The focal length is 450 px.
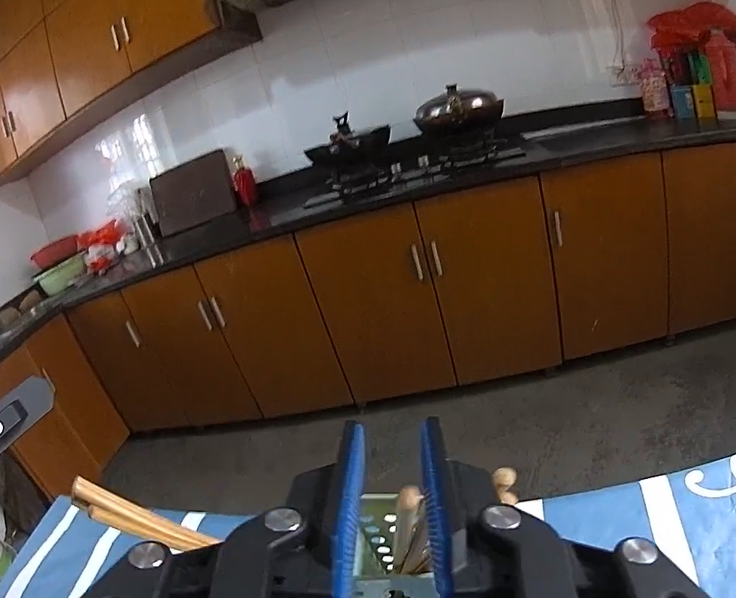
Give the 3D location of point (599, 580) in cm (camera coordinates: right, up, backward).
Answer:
(4.1, -5.0, -6.0)

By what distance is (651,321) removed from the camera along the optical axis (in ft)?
4.396

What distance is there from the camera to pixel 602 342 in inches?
55.18

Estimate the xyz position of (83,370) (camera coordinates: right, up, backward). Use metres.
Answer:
(-1.267, -0.298, -1.680)

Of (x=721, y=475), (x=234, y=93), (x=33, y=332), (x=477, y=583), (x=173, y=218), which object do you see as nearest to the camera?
(x=477, y=583)

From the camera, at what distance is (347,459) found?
0.335 ft

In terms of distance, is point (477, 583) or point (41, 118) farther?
point (41, 118)

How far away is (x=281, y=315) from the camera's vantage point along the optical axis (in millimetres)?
1494

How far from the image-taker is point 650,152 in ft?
3.637

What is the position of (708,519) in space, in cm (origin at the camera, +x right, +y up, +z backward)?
(30.7, -19.8, -28.2)

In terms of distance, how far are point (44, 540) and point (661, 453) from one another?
4.719ft

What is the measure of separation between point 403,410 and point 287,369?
0.444 m

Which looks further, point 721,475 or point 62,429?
point 62,429

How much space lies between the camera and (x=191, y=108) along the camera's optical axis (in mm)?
1794

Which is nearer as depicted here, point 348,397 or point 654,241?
point 654,241

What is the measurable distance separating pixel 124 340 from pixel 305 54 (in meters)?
1.378

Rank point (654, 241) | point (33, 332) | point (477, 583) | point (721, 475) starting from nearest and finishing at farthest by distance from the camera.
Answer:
point (477, 583) < point (721, 475) < point (654, 241) < point (33, 332)

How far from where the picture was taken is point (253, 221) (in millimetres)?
1546

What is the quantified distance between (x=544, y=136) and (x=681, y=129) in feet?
1.733

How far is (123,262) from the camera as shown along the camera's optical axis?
184.9cm

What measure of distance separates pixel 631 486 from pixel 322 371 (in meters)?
1.289

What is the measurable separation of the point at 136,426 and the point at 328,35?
1.919 meters

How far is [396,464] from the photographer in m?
1.353
